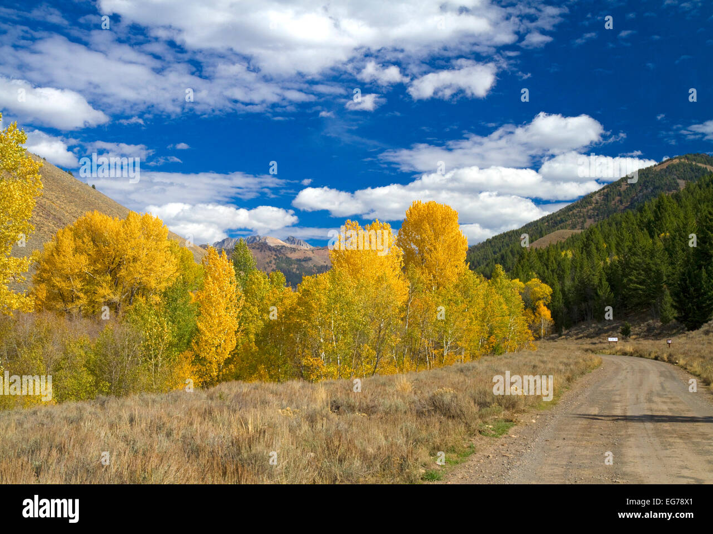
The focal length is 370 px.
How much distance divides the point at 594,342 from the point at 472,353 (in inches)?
1754

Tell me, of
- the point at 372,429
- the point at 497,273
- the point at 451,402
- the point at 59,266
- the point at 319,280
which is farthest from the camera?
the point at 497,273

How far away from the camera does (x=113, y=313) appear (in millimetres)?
36527

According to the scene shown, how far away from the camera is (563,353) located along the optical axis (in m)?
41.1

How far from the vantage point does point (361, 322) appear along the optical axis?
2512cm

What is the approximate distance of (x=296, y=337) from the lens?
30.2 m

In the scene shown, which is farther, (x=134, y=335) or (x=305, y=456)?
(x=134, y=335)

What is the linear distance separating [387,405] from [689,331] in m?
67.0

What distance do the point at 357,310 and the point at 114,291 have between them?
25434 mm

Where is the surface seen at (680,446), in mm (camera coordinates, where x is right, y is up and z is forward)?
(8115, -4487, 9264)

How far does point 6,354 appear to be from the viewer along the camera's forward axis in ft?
93.2

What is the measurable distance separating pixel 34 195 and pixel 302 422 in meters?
17.8

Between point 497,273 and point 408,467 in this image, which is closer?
point 408,467

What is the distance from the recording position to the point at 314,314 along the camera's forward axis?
85.2 ft

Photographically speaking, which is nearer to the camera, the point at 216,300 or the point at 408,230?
the point at 216,300

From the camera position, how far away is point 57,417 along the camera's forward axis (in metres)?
11.2

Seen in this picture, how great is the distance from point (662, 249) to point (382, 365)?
7858cm

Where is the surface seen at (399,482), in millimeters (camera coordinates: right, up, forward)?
(816, -4094, 7031)

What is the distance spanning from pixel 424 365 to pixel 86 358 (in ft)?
92.5

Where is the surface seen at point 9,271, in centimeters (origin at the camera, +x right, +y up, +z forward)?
(-1436, -18, 1545)

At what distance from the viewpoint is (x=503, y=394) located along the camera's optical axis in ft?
47.8

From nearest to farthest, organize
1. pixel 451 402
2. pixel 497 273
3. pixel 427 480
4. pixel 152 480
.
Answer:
pixel 152 480
pixel 427 480
pixel 451 402
pixel 497 273

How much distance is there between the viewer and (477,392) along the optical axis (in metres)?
14.5
